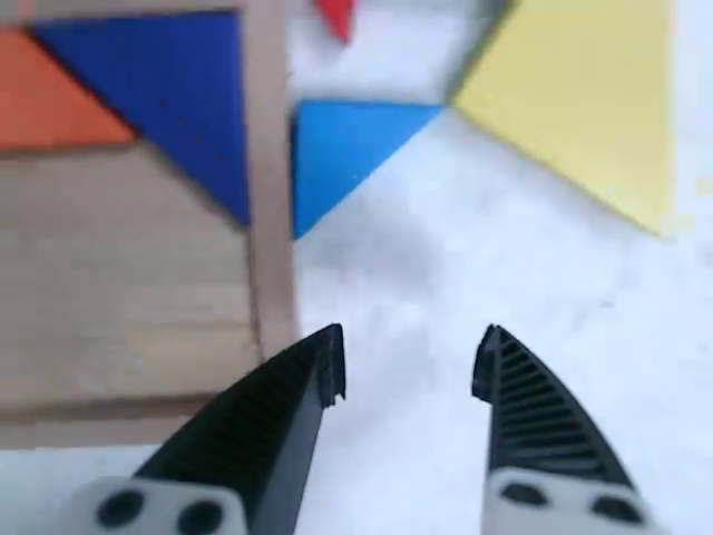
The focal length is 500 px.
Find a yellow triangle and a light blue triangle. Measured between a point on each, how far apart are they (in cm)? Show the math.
Yellow triangle: pixel (591, 100), depth ≈ 11.9 cm
Light blue triangle: pixel (340, 145), depth ≈ 12.4 cm
Difference in the image plane ≈ 6.0 cm
Depth difference = 12.4 - 11.9 = 0.5 cm
Straight-line distance = √(difference in the image plane² + depth difference²) = √(6.0² + 0.5²) = 6.0 cm
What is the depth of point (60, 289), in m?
0.144
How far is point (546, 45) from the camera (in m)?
0.115
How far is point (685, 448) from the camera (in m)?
0.161
